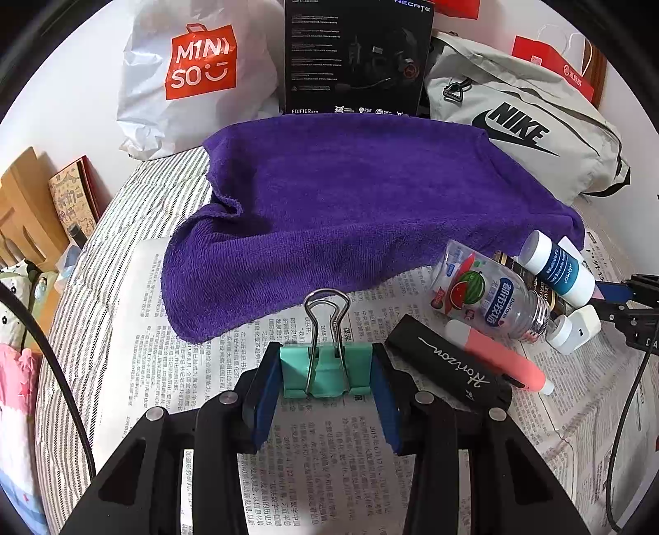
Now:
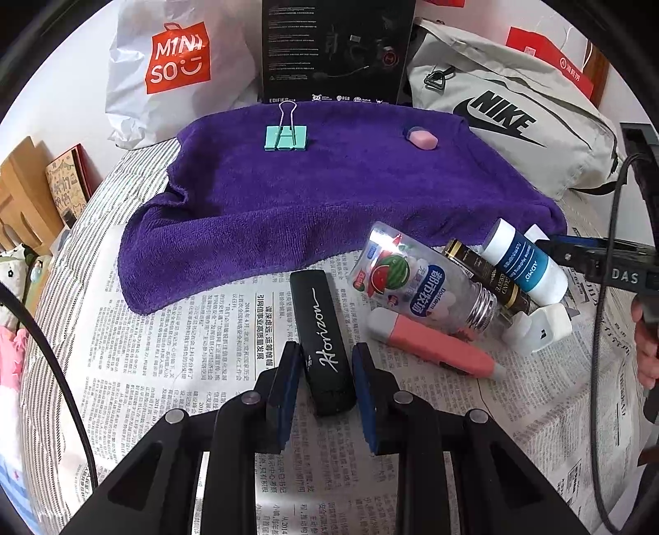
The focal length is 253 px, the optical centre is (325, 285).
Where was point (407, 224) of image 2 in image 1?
[466, 240]
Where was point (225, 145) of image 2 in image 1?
[258, 156]
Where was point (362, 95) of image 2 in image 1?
[383, 107]
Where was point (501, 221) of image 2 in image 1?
[540, 234]
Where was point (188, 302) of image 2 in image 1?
[252, 327]
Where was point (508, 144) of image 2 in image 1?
[523, 154]
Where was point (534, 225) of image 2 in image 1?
[565, 236]
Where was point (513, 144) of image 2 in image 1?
[529, 154]
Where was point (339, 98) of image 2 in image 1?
[361, 110]
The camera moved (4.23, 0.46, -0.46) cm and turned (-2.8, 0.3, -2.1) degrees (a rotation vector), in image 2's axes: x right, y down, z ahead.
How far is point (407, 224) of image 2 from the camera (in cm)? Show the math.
Match in image 1: (466, 240)
Lens distortion: too large to triangulate
Depth ~ 14.7 cm
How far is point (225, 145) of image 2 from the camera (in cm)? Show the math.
Match in image 1: (258, 156)
Lens distortion: too large to triangulate
Depth ~ 22.4 cm
